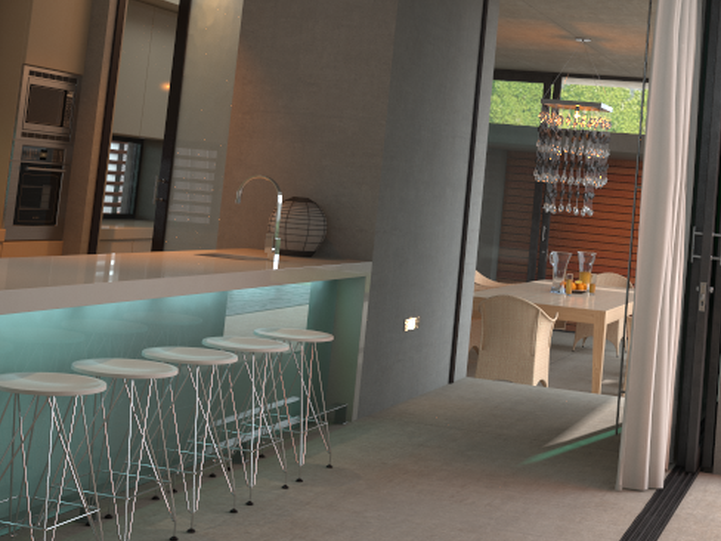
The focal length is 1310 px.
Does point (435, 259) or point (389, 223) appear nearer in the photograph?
point (389, 223)

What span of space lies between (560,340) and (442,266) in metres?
6.76

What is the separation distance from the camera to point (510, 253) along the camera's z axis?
54.7ft

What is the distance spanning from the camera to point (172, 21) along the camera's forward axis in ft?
31.8

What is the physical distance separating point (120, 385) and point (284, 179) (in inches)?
99.9

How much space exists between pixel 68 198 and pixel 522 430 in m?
3.15

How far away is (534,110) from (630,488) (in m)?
10.6

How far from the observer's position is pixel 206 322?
623 centimetres

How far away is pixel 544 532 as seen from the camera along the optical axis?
5.52 meters

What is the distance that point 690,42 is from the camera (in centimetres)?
655

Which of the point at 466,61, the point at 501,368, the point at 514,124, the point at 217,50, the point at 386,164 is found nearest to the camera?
the point at 386,164

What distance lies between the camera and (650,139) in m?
6.32

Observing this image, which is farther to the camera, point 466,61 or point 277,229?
point 466,61

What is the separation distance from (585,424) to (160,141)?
4276 millimetres

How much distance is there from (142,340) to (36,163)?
2.72 metres

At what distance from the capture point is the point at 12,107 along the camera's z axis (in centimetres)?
783

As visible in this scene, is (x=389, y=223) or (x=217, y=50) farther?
(x=217, y=50)

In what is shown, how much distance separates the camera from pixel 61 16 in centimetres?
805

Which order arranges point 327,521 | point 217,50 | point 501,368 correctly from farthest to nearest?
point 501,368, point 217,50, point 327,521

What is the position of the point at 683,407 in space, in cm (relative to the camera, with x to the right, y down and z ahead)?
(173, 73, 704)

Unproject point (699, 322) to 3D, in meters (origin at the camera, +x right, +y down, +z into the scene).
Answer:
(1.78, 0.28, 6.86)

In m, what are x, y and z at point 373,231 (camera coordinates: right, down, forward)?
(0.07, -0.23, 7.69)

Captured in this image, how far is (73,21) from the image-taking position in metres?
8.17
